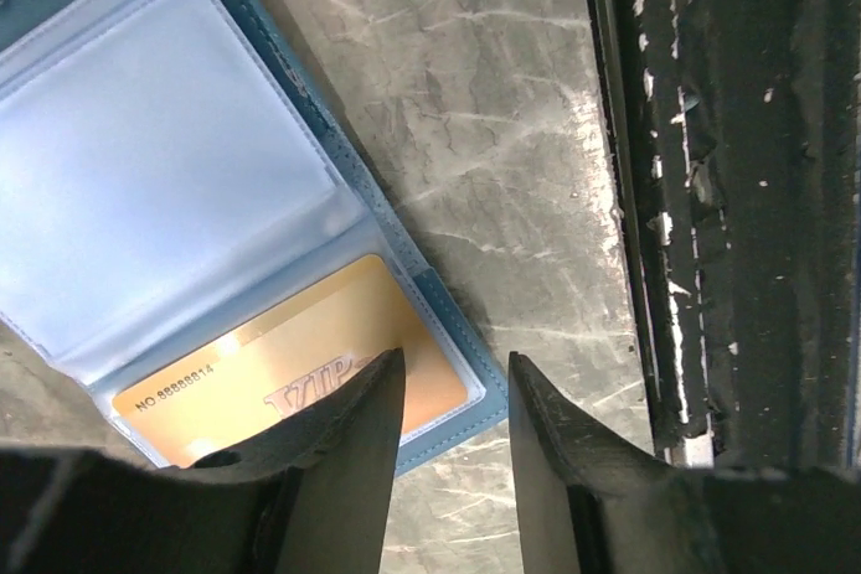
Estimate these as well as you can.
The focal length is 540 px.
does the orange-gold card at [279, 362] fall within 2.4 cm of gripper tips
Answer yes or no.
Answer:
no
